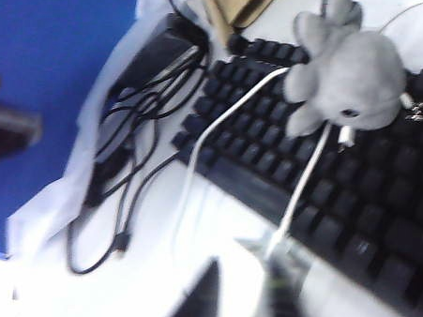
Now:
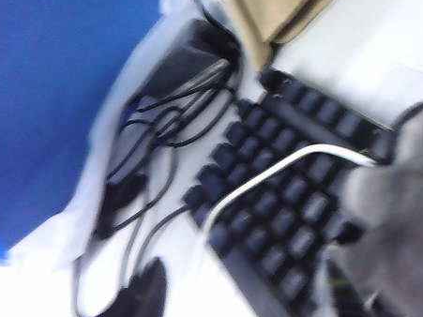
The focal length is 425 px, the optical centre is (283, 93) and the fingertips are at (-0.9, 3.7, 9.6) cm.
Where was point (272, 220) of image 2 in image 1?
[247, 131]
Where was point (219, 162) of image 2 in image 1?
[201, 108]
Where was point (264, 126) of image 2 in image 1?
[236, 73]
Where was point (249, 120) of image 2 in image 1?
[224, 73]
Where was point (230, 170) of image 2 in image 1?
[210, 110]
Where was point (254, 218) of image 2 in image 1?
[233, 134]
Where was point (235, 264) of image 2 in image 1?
[221, 167]
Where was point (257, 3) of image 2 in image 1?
out of view
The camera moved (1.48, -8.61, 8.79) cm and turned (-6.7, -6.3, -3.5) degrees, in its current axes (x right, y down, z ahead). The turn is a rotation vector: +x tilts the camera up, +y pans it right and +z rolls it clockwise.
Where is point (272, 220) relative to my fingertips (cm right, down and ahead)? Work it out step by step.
In image 1: (247, 131)
Lens distortion: small
Corrected for the turn = (247, 131) rotated by (6.7, 6.3, 3.5) degrees = (293, 80)
Parallax in y = 80 − 220 = -140 px
Pixels from centre = 80 − 93 = -13 px
Depth = (focal length × move down − pixels from centre × move ahead) / parallax = (425 × (-8.61) − (-13) × 8.79) / (-140) = (-3659.25 − (-114.27)) / (-140) = -3544.98 / (-140) = 25.3 cm
Right of the camera = (x − centre x) × depth / focal length = (272 − 283) × 25.3 / 425 = -0.7 cm
Down from the camera = (y − centre y) × depth / focal length = (220 − 93) × 25.3 / 425 = 7.6 cm
Offset = (right, down, depth) − fingertips = (-0.7, 7.6, 25.3) − (-0.9, 3.7, 9.6) = (0.2, 3.9, 15.7) cm
Is that point where the fingertips would close? no
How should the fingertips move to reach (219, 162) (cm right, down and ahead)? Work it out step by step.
In image 1: (201, 108)
Lens distortion: small
Corrected for the turn = (201, 108) rotated by (6.7, 6.3, 3.5) degrees = (249, 55)
Parallax in y = 55 − 162 = -107 px
Pixels from centre = 55 − 93 = -38 px
Depth = (focal length × move down − pixels from centre × move ahead) / parallax = (425 × (-8.61) − (-38) × 8.79) / (-107) = (-3659.25 − (-334.02)) / (-107) = -3325.23 / (-107) = 31.1 cm
Right of the camera = (x − centre x) × depth / focal length = (219 − 283) × 31.1 / 425 = -4.7 cm
Down from the camera = (y − centre y) × depth / focal length = (162 − 93) × 31.1 / 425 = 5.0 cm
Offset = (right, down, depth) − fingertips = (-4.7, 5.0, 31.1) − (-0.9, 3.7, 9.6) = (-3.8, 1.3, 21.5) cm
Is that point where the fingertips would close? no
